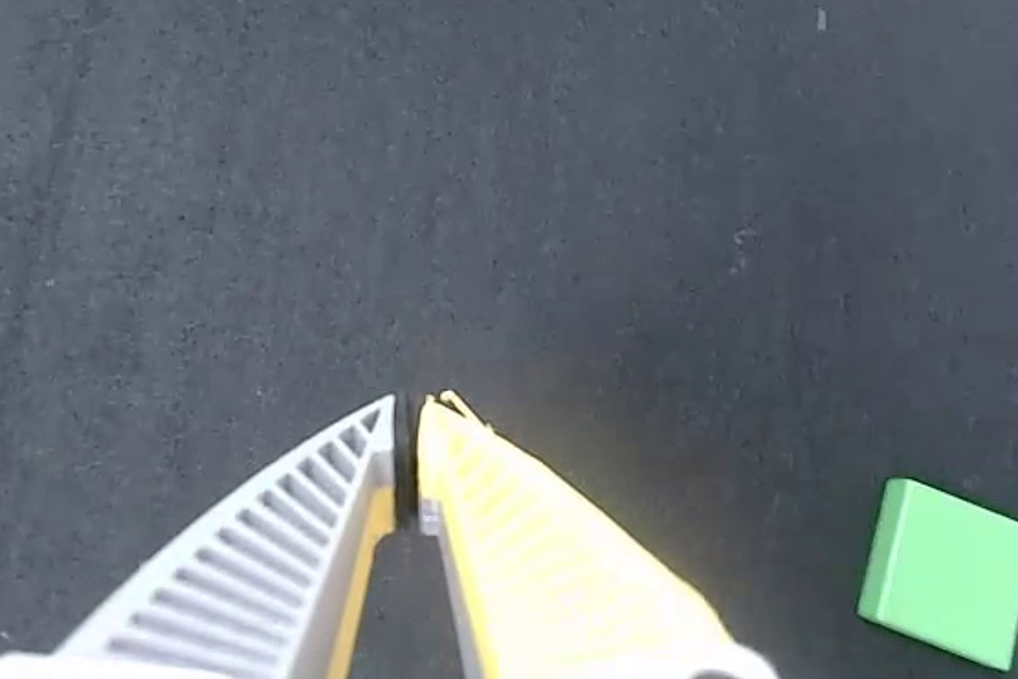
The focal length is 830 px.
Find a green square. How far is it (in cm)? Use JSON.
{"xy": [949, 575], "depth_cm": 19.2}
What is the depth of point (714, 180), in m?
0.21
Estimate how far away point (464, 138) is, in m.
0.21
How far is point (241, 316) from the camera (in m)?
0.19
